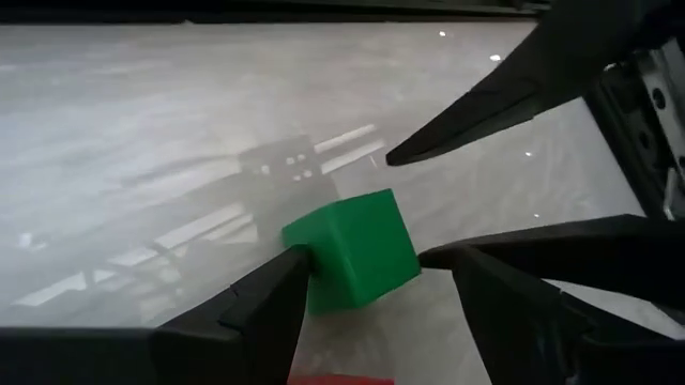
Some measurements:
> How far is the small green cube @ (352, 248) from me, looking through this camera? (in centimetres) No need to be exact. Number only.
10
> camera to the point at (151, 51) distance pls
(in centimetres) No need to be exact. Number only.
11
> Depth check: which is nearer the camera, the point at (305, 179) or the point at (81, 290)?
point at (81, 290)
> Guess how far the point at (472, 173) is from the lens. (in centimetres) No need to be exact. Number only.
20
